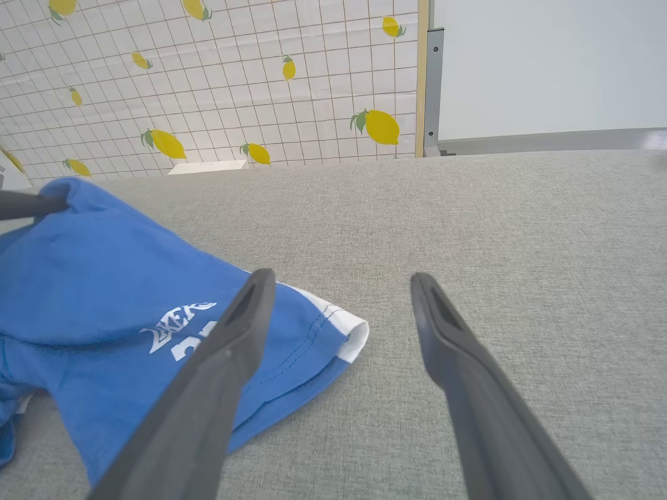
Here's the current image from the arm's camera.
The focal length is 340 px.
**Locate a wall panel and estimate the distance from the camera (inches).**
<232, 83>, 32.0 inches

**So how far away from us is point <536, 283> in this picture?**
About 8.4 inches.

